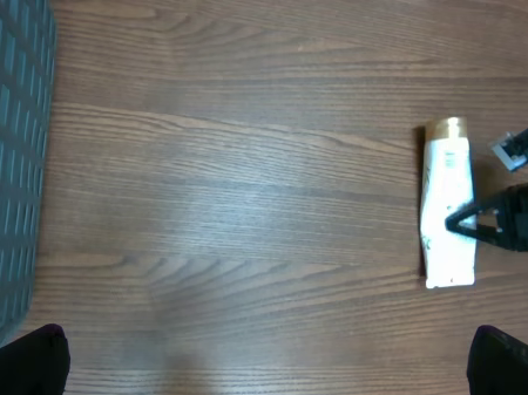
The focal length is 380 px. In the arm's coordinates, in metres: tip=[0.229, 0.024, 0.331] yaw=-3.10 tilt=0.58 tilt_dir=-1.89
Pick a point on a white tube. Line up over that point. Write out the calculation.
White tube: pixel (449, 247)
Going straight down, the gripper lands at: (191, 266)
Gap right in the picture ≈ 0.311 m
Gap up in the picture ≈ 0.023 m
Picture right, in the arm's axes = (cos(yaw), sin(yaw)) = (cos(-3.10), sin(-3.10)) = (-0.999, -0.042)
Picture up, in the arm's axes = (-sin(yaw), cos(yaw)) = (0.042, -0.999)
Move = gap right · picture right + gap up · picture up = 0.311 · (-0.999, -0.042) + 0.023 · (0.042, -0.999) = (-0.310, -0.036) m
Target = tip + move = (0.229, 0.024) + (-0.310, -0.036) = (-0.081, -0.012) m
Distance to move = √((-0.310)² + (-0.036)²) = 0.312 m
Already lined up (within 0.02 m)? 0.312 ≥ 0.02, so no
